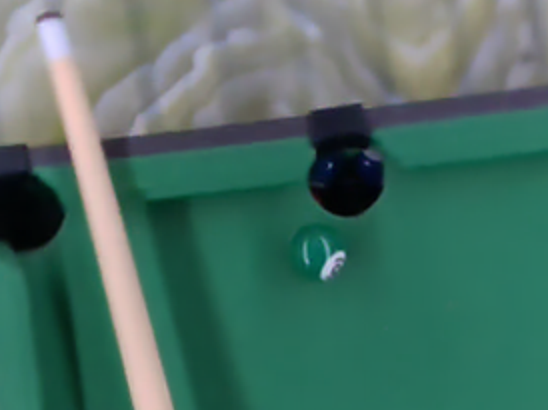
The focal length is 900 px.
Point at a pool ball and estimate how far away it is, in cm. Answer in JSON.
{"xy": [321, 257], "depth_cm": 39.3}
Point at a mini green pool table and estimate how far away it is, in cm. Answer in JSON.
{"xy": [521, 361], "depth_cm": 40.7}
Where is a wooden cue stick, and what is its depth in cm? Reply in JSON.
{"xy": [117, 285], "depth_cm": 37.3}
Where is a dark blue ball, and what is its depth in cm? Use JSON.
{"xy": [347, 175], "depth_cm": 39.9}
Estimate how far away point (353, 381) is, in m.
0.407
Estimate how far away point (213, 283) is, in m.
0.404
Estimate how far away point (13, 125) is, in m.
0.455
